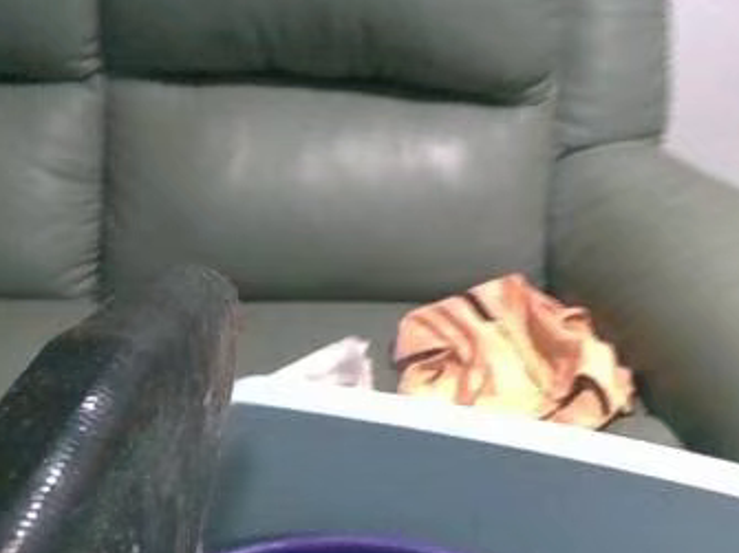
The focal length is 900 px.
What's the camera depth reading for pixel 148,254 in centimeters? about 95.6 centimetres
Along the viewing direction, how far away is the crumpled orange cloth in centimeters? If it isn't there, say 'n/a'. about 86.9 centimetres
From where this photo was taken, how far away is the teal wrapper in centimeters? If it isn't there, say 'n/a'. n/a
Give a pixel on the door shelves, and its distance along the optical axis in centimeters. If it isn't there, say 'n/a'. n/a
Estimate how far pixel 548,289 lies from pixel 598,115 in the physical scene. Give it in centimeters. about 21.7 centimetres
